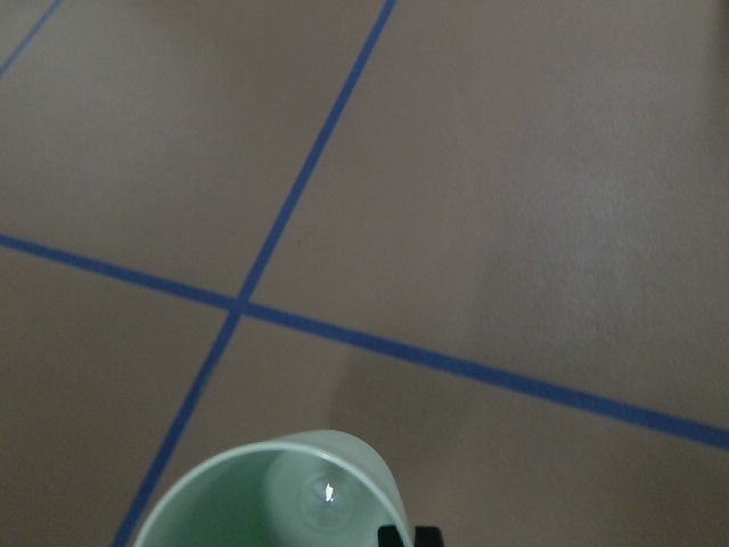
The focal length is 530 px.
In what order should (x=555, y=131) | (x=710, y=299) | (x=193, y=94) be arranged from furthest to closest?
(x=193, y=94)
(x=555, y=131)
(x=710, y=299)

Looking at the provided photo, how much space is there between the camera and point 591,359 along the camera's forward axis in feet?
0.963

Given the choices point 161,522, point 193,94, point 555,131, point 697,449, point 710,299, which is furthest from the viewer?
point 193,94

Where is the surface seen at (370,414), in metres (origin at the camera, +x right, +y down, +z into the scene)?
(0.003, 0.084, 0.308)

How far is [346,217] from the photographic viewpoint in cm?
37.6

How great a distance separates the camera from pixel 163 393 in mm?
346

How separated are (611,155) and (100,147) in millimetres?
424

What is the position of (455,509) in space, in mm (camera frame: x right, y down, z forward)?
(47, 125, 276)

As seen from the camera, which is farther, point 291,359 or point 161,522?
point 291,359

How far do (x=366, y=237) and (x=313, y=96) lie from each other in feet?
0.496

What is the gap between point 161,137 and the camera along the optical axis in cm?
46.2

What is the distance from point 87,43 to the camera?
0.559m

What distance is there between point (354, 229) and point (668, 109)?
0.744 feet

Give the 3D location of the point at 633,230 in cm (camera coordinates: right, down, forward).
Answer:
(16.5, -2.5, 32.1)

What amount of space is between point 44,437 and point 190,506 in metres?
0.233

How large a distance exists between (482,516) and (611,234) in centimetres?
18.3

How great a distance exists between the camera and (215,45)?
0.504 metres

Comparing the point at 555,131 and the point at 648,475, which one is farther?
the point at 555,131

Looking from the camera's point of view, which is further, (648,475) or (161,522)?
(648,475)

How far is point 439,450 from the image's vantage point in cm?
29.1

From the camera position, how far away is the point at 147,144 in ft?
1.516

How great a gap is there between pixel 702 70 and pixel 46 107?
0.576 metres

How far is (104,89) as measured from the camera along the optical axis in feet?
1.686
